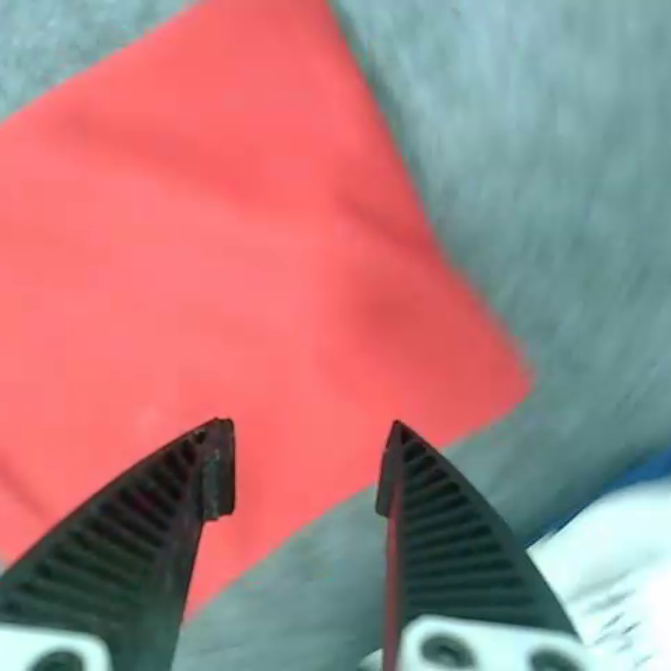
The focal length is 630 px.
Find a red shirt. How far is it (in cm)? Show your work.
Position in the image: (157, 280)
Edge pixels: (18, 111), (281, 541)
Size in pixels = √((281 - 18)² + (541 - 111)²) = 504 px
Physical size ≈ 16.5 cm
Depth = focal length · physical size / size in pixels = 630 · 16.5 / 504 = 20.6 cm
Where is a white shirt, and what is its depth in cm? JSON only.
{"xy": [645, 561], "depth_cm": 19.5}
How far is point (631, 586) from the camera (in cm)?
19.3
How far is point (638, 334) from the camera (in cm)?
21.5
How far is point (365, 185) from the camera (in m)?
0.195
